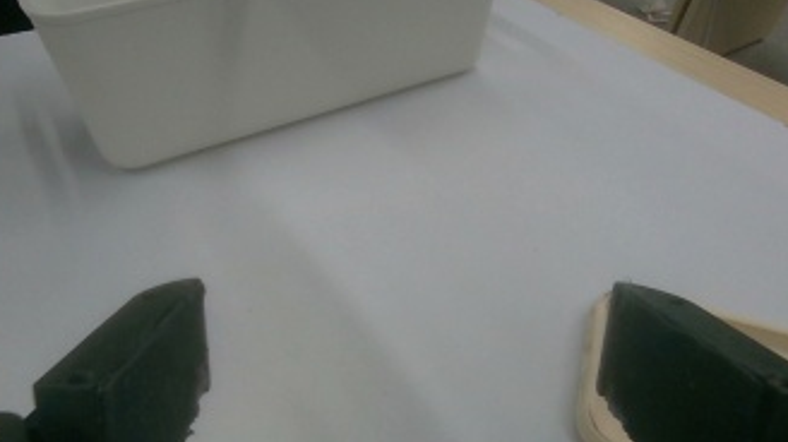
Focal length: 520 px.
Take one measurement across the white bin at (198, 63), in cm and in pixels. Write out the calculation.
Physical size: about 22.9 cm
Opposite edges: (61, 75), (443, 75)
Size in pixels = 443 - 61 = 382 px
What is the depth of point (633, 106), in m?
0.34
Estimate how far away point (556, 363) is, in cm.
21.9
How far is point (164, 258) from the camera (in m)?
0.26
